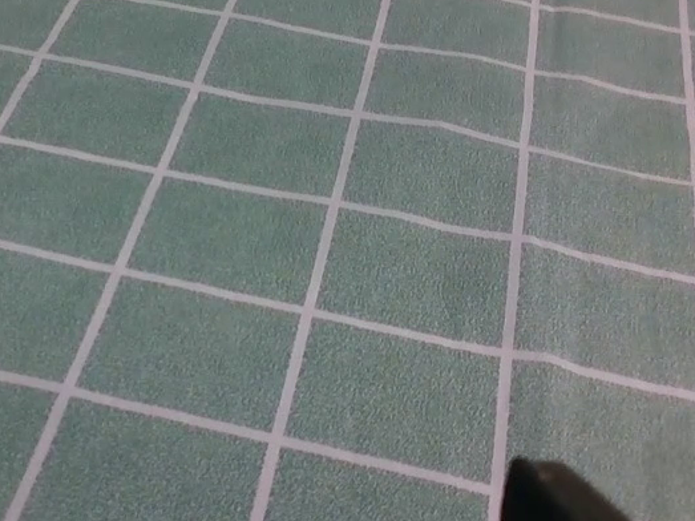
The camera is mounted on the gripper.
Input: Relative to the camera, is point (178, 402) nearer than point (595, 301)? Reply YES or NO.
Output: YES.
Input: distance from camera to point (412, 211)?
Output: About 12.7 inches.
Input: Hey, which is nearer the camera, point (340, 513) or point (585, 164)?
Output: Point (340, 513).
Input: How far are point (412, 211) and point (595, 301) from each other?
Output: About 2.0 inches.
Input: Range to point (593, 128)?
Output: About 14.3 inches.
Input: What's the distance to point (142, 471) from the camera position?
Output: About 9.9 inches.
